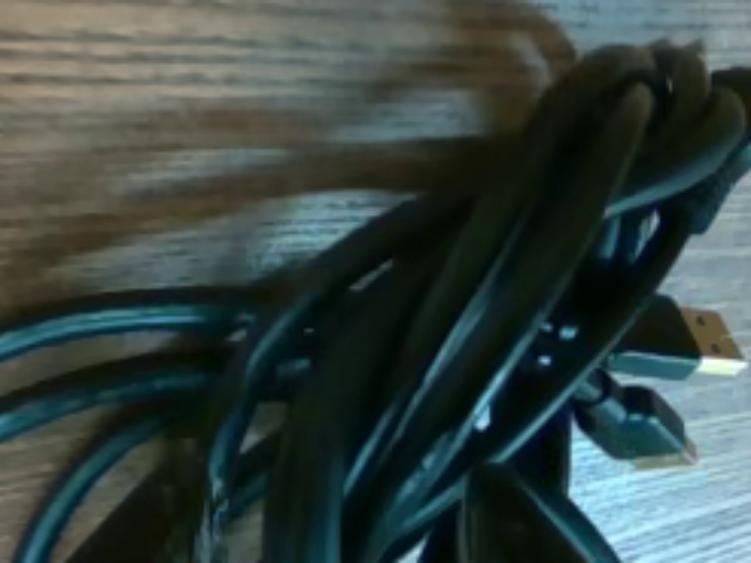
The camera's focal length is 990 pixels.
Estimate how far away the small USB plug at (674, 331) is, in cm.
16.9
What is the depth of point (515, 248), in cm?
12.4
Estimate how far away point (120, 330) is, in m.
0.148
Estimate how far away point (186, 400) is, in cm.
15.9
